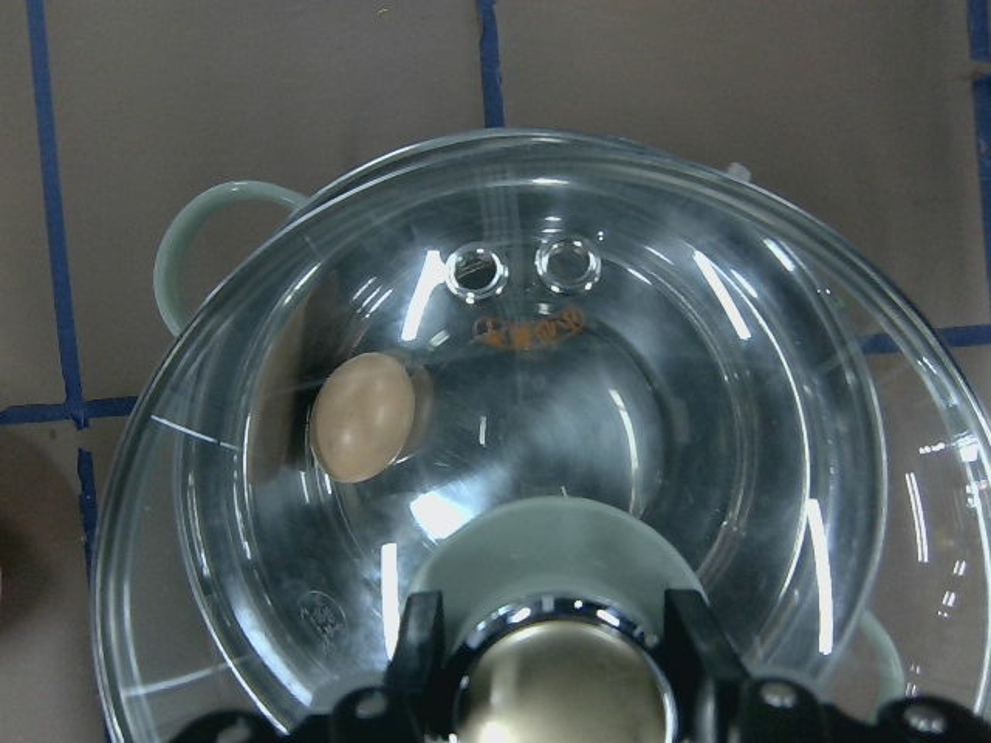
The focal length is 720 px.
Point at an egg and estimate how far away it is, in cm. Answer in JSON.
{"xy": [366, 401], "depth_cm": 25.8}
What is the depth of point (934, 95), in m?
0.355
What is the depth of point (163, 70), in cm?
38.3
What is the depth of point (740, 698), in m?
0.111
